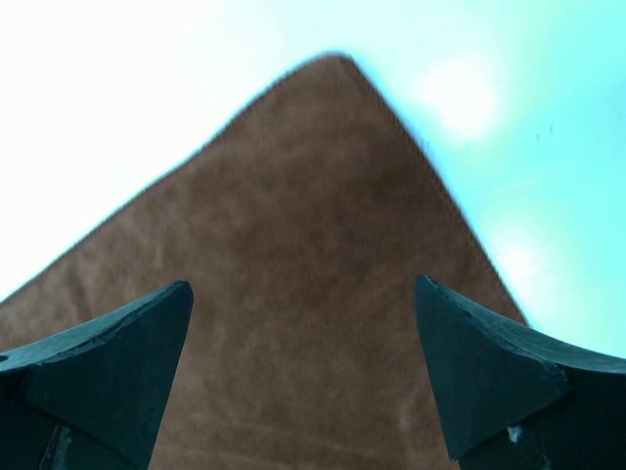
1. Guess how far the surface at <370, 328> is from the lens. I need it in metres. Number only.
0.241
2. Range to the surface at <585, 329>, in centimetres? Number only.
21.3
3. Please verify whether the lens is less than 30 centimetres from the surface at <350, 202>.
yes
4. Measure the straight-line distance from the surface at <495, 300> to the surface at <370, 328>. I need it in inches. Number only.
3.0
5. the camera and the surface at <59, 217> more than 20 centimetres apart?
yes
